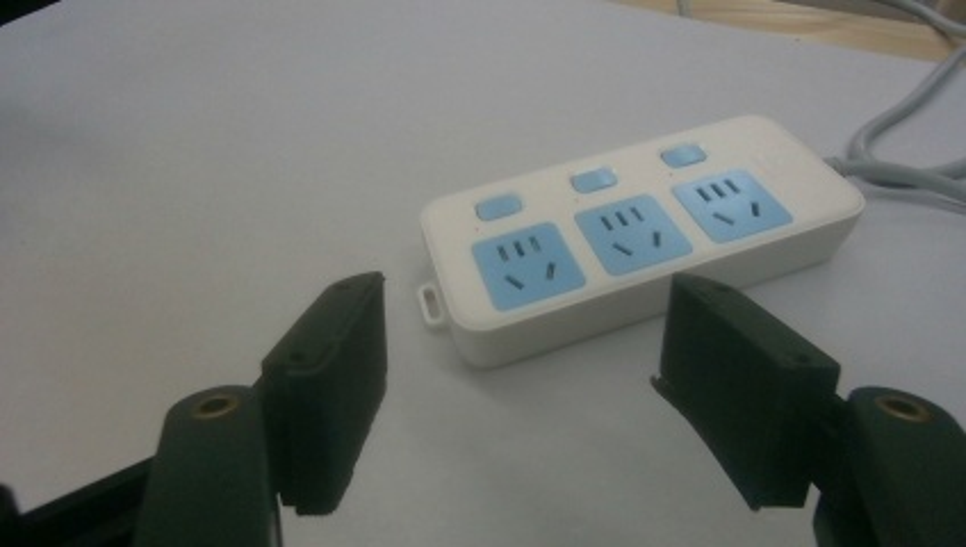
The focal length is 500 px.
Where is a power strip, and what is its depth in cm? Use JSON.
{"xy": [716, 201], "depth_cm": 19.4}
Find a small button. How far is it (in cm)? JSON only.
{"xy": [502, 206], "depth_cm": 20.3}
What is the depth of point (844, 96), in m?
0.278
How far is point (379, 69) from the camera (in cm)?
33.7
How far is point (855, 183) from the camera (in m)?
0.236
